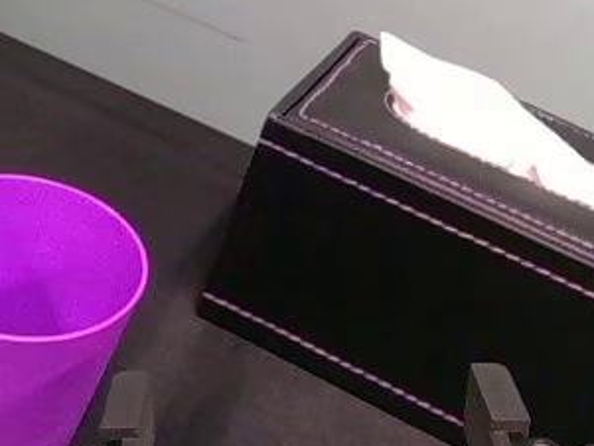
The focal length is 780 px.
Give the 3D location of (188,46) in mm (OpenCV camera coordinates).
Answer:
(-101, -164, 707)

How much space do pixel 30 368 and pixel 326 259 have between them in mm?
132

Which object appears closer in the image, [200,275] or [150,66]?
[200,275]

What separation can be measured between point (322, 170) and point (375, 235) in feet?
0.098

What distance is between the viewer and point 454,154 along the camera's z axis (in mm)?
290

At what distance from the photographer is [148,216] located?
0.359m

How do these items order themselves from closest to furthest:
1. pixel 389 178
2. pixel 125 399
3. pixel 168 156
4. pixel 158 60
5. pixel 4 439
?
pixel 125 399 < pixel 4 439 < pixel 389 178 < pixel 168 156 < pixel 158 60

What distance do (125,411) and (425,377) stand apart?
0.158 m

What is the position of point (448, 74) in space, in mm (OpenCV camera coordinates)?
(60, -60, 309)

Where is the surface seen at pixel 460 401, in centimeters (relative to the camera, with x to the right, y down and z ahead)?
(6.0, 6.5, 29.7)

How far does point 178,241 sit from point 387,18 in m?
0.364

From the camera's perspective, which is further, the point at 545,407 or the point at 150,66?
the point at 150,66

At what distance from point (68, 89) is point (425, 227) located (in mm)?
246

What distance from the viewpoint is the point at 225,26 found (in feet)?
2.257

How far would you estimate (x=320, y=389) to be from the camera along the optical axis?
30.8 cm

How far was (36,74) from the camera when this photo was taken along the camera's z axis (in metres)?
0.429

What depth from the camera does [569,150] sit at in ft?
1.000

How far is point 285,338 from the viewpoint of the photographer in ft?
1.013

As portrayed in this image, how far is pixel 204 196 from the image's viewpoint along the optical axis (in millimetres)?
387

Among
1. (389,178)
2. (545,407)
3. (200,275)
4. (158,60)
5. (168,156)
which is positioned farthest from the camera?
(158,60)

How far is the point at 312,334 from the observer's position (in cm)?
30.4

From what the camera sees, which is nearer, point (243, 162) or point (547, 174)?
point (547, 174)

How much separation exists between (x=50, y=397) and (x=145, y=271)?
0.124ft
